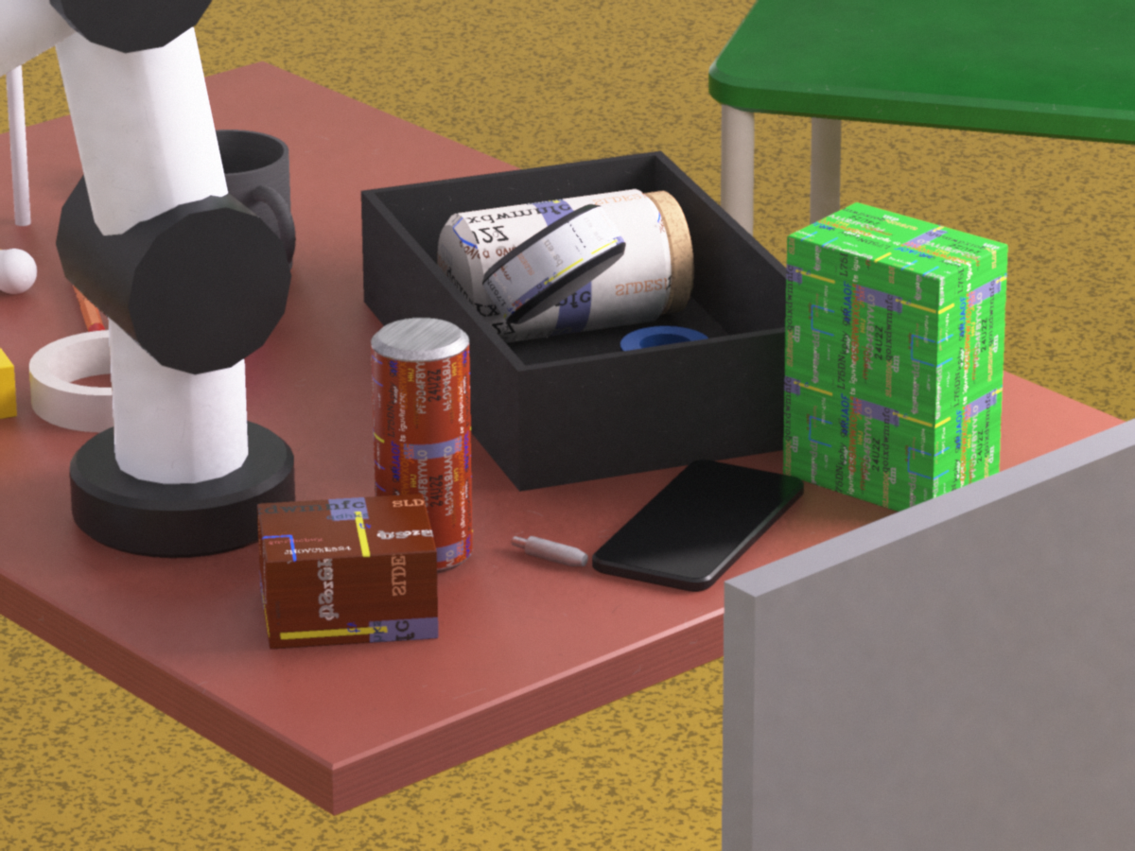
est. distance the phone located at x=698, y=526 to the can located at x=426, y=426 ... 0.2 m.
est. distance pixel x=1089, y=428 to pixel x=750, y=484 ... 0.2 m.
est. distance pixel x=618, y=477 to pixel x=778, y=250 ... 2.1 m.
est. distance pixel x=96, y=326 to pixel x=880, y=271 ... 0.5 m.
